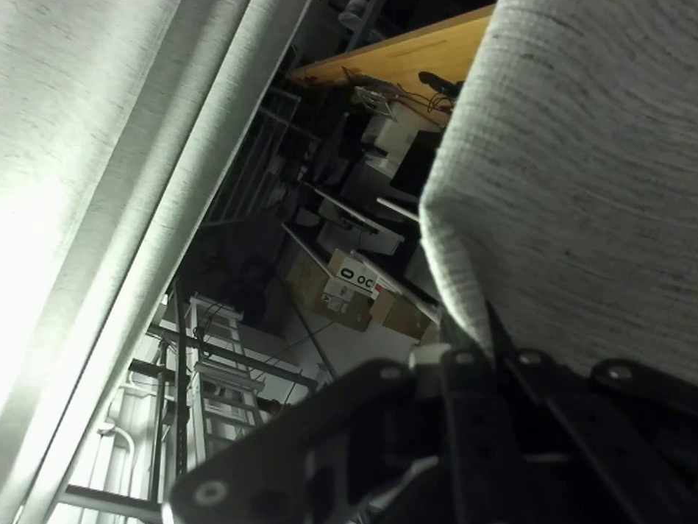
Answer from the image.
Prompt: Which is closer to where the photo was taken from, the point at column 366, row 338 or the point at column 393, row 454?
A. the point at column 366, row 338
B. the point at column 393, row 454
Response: B. the point at column 393, row 454

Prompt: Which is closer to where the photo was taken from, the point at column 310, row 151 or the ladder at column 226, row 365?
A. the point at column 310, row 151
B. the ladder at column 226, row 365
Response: B. the ladder at column 226, row 365

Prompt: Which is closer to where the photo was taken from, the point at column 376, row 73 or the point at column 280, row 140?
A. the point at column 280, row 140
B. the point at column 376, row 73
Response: B. the point at column 376, row 73

